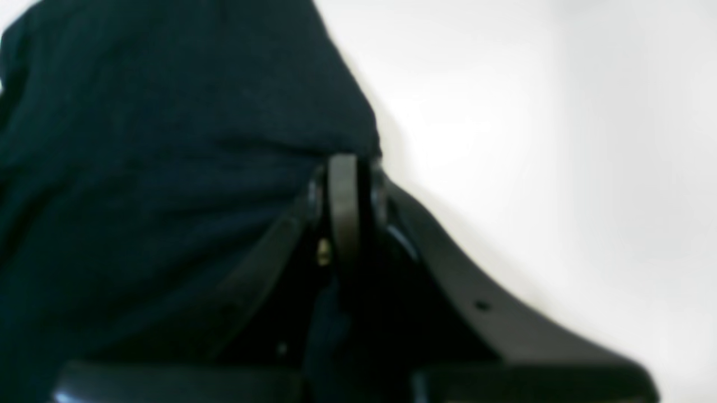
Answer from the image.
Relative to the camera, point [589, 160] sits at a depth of 0.109 meters.
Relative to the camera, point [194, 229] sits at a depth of 0.129 meters.
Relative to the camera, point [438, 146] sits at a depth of 0.117 meters.
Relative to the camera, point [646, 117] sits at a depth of 0.109 meters.
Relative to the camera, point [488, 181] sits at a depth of 0.113 meters.
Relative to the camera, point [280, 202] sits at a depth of 0.125 meters.
